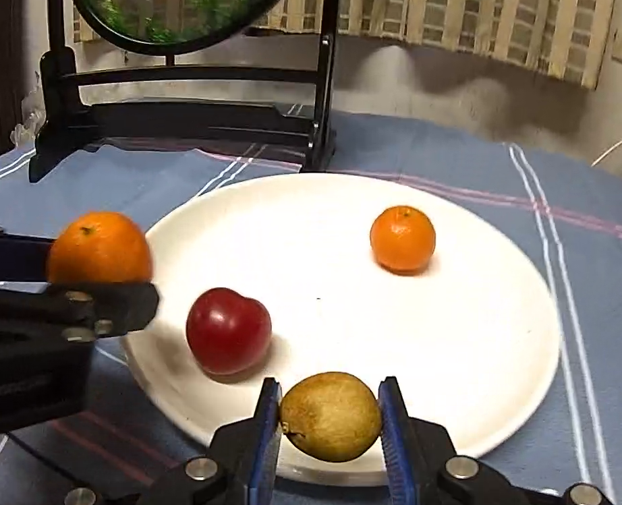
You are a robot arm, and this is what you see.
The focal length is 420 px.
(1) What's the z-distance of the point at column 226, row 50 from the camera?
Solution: ~103.0 centimetres
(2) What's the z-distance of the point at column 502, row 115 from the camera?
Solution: ~91.5 centimetres
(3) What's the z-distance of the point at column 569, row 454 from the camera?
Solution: ~16.0 centimetres
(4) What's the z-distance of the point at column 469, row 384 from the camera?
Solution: ~19.9 centimetres
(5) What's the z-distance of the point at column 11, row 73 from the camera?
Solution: ~112.0 centimetres
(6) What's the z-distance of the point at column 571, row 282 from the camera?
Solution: ~26.7 centimetres
